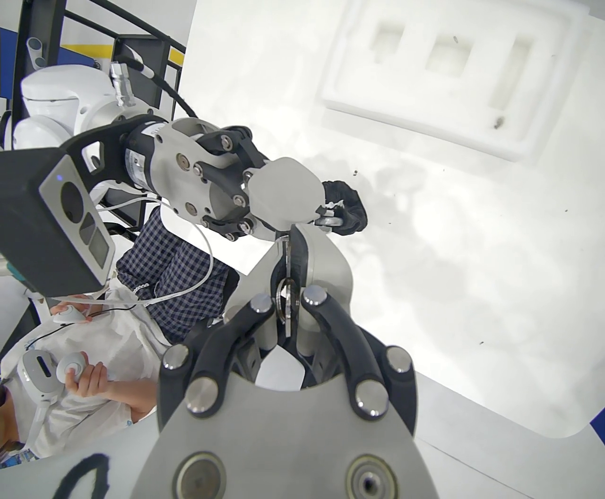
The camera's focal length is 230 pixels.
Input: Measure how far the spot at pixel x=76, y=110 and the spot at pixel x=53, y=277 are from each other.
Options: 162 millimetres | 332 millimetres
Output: 162 millimetres
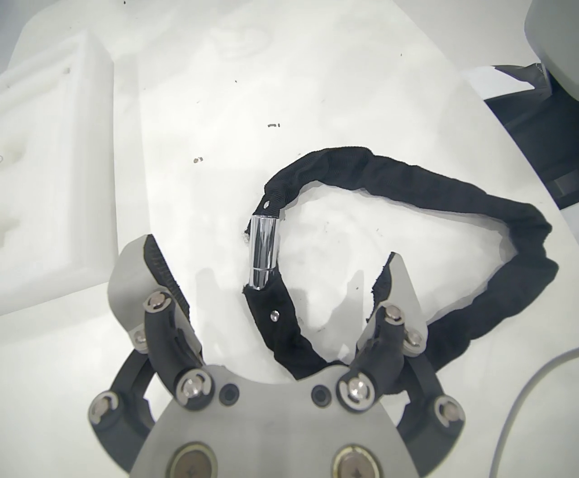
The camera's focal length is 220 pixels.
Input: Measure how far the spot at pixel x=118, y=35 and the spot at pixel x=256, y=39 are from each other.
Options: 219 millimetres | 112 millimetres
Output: 219 millimetres
